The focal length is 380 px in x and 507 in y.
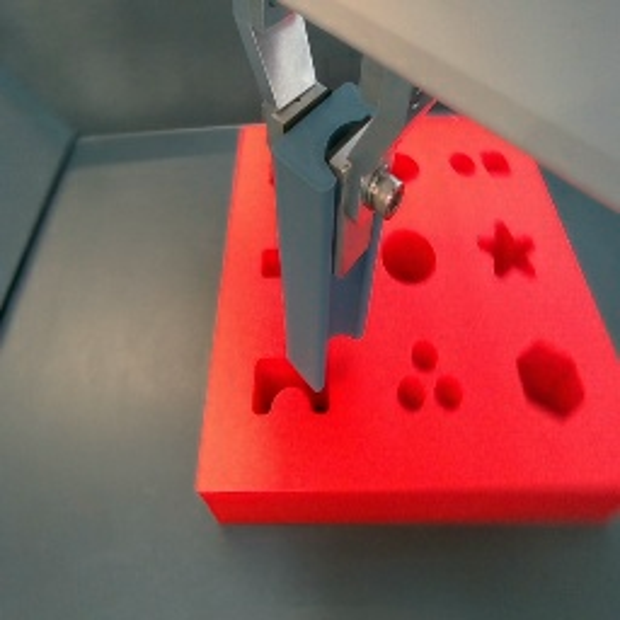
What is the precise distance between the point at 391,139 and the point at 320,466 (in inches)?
5.01

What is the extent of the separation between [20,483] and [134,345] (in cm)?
9.4

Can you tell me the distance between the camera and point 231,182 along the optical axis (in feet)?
1.180

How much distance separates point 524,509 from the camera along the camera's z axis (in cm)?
20.3

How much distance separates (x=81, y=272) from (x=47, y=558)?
169mm

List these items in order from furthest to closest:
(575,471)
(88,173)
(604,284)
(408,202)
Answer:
(88,173) > (604,284) > (408,202) > (575,471)

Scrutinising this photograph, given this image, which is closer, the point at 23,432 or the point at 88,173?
the point at 23,432

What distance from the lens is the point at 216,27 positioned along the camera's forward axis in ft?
1.137

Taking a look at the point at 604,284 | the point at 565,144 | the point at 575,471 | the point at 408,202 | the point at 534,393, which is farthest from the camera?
the point at 604,284

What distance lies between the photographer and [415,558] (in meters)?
0.212

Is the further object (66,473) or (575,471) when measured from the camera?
(66,473)

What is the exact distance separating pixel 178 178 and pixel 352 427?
0.873 ft

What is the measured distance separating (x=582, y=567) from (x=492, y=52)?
0.235m

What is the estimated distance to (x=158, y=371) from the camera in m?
0.272

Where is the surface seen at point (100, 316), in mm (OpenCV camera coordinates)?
(-159, 4, 295)

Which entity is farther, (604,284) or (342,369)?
(604,284)

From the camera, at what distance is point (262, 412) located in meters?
0.222

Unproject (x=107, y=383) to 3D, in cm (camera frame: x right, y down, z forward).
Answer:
(-13.9, 4.0, 26.8)

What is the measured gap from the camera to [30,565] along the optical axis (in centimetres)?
21.7

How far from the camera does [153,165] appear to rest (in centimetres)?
37.6

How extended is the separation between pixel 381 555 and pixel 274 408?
0.089m

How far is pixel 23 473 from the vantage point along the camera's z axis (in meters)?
0.241

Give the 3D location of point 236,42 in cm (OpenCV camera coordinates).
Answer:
(-6.3, -19.0, 35.5)
